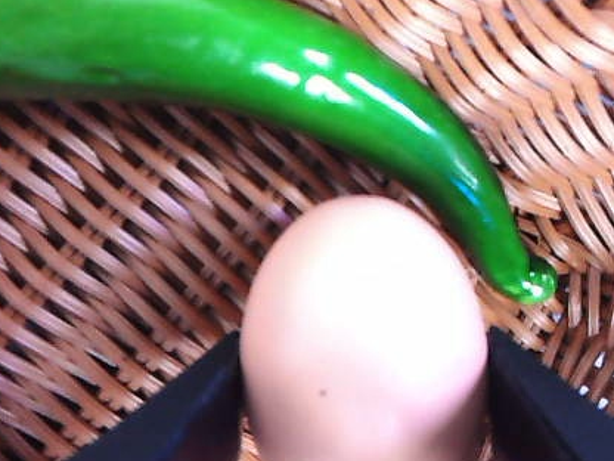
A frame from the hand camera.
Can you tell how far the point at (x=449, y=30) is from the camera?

11.9 cm

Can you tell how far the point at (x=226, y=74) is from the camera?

11.2 cm

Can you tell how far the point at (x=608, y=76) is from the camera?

10.7 cm

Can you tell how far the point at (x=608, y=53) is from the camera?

10.4 cm

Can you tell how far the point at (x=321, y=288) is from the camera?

9.9 cm

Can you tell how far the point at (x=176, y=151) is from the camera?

13.9 cm

